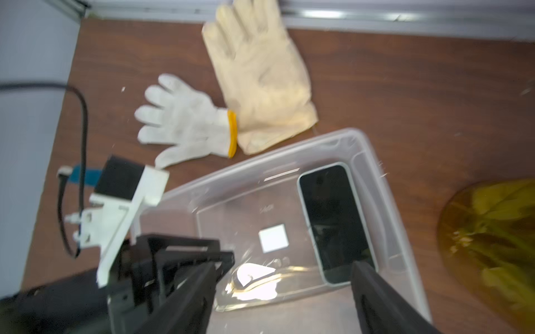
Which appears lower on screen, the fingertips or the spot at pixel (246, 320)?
the spot at pixel (246, 320)
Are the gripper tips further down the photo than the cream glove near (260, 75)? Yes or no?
yes
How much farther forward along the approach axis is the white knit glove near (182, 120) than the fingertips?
~27.1 cm
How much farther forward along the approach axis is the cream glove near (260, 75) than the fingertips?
~26.3 cm
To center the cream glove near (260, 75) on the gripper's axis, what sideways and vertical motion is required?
left 1.7 cm, up 7.7 cm
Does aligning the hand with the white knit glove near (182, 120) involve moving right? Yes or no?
no
